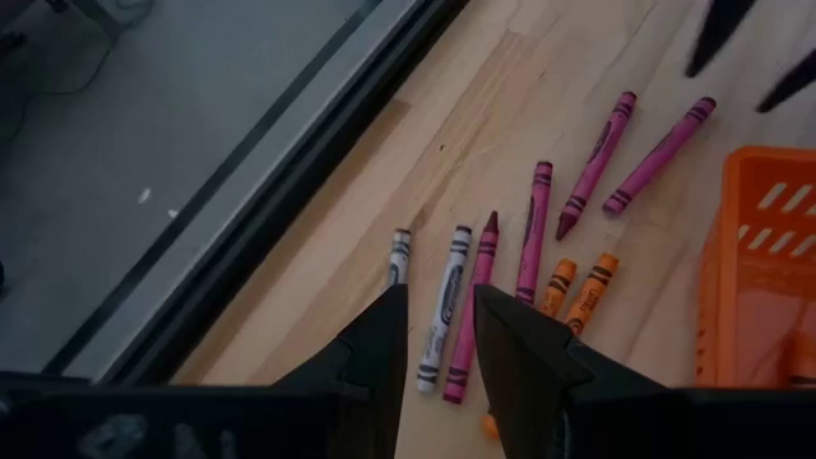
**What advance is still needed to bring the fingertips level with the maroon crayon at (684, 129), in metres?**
around 0.110 m

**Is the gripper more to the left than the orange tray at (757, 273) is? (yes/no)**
yes

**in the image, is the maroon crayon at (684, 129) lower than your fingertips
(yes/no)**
no

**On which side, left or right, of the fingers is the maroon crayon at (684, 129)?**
right

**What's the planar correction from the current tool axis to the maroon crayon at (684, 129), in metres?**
0.124 m to the right and 0.035 m up

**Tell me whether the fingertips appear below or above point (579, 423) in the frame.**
above

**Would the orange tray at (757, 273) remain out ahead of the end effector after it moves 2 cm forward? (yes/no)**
yes

